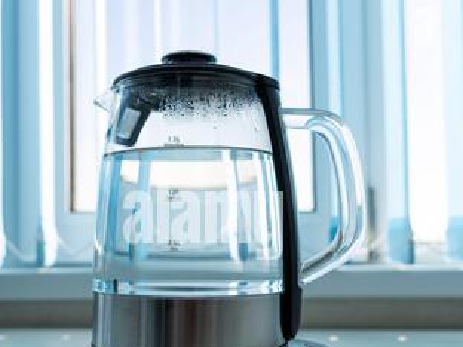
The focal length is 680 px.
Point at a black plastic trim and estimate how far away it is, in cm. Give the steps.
Position in the image: (290, 211)
Edge pixels: (272, 89), (293, 338)
Size in pixels = sqrt((293 - 272)^2 + (338 - 89)^2) = 250 px
Real size: about 18.4 cm
Depth = focal length * real size / size in pixels = 680 * 18.4 / 250 = 50.0 cm
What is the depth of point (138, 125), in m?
0.54
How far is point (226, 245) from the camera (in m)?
0.55
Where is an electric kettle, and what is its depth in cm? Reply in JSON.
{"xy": [209, 242], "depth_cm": 54.3}
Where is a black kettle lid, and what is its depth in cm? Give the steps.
Position in the image: (193, 68)
Edge pixels: (119, 76), (276, 80)
Size in pixels = sqrt((276 - 119)^2 + (80 - 76)^2) = 157 px
Real size: about 11.1 cm
Depth = focal length * real size / size in pixels = 680 * 11.1 / 157 = 48.1 cm
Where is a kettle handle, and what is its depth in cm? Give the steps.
Position in the image: (345, 189)
Edge pixels: (330, 113), (340, 266)
Size in pixels = sqrt((340 - 330)^2 + (266 - 113)^2) = 153 px
Real size: about 11.9 cm
Depth = focal length * real size / size in pixels = 680 * 11.9 / 153 = 52.9 cm
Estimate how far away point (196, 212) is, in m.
0.53
